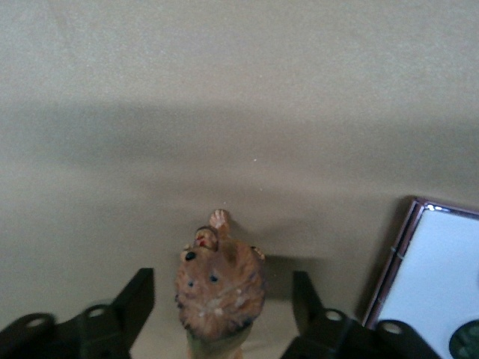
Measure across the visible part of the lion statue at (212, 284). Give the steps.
True size ≈ 3.0 cm
Opposite edges: (175, 284), (265, 284)
Size in pixels = 265 - 175 = 90 px
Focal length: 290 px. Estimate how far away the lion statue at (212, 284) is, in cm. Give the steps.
Distance from the camera = focal length · true size / size in pixels = 290 · 3.0 / 90 = 9.7 cm
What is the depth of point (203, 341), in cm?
8.9
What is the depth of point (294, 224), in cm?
15.1
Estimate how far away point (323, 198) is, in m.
0.146
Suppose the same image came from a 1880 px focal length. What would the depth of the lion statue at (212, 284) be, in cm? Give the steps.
Distance from the camera = focal length · true size / size in pixels = 1880 · 3.0 / 90 = 62.7 cm
